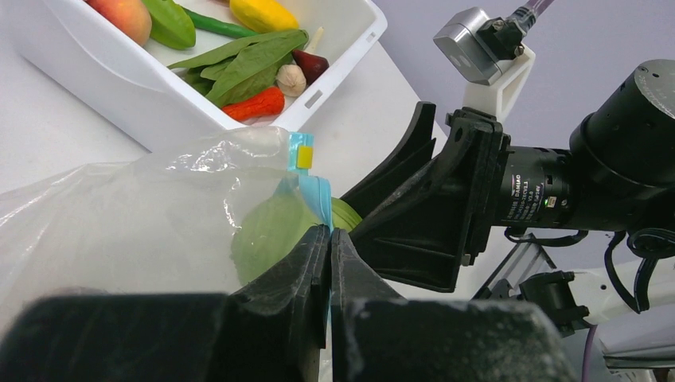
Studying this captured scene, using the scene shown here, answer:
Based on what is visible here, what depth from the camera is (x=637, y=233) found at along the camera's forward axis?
23.4 cm

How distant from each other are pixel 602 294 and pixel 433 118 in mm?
372

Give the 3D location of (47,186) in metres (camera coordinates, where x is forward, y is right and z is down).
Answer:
(0.316, -0.273, -0.008)

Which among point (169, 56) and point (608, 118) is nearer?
point (608, 118)

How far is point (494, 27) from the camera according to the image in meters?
0.19

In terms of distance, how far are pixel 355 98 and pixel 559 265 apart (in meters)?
0.59

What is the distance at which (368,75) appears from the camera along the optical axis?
0.74m

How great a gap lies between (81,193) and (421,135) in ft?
1.06

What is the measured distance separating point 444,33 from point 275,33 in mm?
418

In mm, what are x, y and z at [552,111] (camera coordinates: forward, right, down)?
(695, 426, -171)

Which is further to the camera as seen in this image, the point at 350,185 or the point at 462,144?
the point at 350,185

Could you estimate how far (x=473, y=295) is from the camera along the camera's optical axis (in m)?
0.58

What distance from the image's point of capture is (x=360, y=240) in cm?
21.0

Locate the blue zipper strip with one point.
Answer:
(317, 194)

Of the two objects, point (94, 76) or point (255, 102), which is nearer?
point (94, 76)

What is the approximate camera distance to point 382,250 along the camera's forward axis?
8.31 inches

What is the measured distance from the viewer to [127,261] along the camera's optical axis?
0.31 metres

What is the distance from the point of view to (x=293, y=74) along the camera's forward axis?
53.9cm
